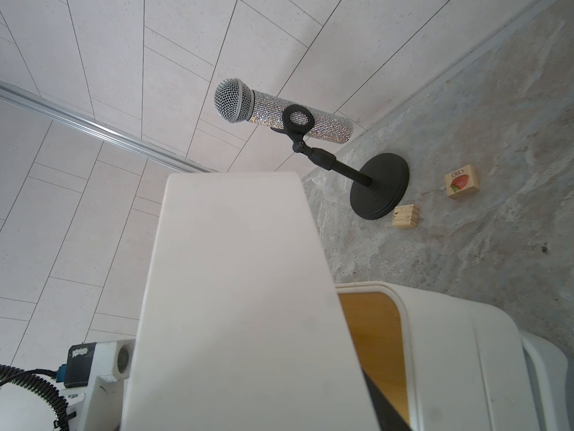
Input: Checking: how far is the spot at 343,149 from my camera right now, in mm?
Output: 579
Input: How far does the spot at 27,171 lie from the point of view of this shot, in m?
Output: 0.562
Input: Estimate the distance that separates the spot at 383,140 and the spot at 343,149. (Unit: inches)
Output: 4.1
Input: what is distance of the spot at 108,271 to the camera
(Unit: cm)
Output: 59.3
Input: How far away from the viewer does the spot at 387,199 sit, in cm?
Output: 42.3
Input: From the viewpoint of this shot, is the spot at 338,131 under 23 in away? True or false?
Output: True.
